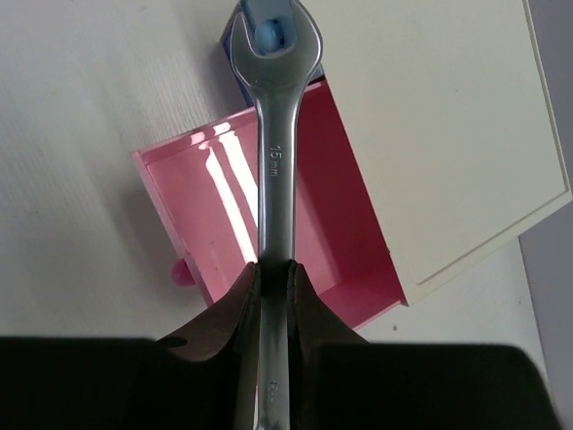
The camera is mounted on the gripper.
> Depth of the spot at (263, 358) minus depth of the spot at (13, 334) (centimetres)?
-16.2
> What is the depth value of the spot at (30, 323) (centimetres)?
30.7
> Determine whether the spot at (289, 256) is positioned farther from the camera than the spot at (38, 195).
no
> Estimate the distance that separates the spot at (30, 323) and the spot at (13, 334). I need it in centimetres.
1.4
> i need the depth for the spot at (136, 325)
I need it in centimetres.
33.5
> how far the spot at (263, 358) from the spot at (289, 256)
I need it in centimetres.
4.0
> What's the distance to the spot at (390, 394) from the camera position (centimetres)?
3.1
